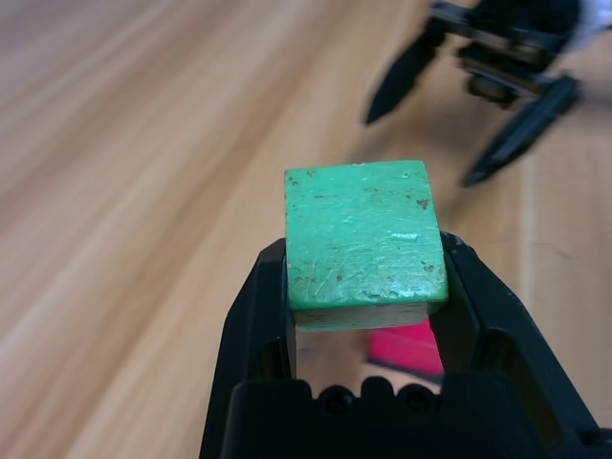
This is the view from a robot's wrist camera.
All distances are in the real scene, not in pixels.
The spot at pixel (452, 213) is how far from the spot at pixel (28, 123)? Taking depth into account, the spot at pixel (28, 123) and the spot at pixel (452, 213) are 44.7cm apart.
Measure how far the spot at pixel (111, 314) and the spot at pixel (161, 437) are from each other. The spot at pixel (111, 314) and the spot at pixel (161, 437) are 9.2cm apart.
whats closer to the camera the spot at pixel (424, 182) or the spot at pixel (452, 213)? The spot at pixel (424, 182) and the spot at pixel (452, 213) differ in depth, and the closer of them is the spot at pixel (424, 182).
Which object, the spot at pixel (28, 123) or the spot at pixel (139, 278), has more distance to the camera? Between the spot at pixel (139, 278) and the spot at pixel (28, 123), the one that lies farther from the camera is the spot at pixel (28, 123).
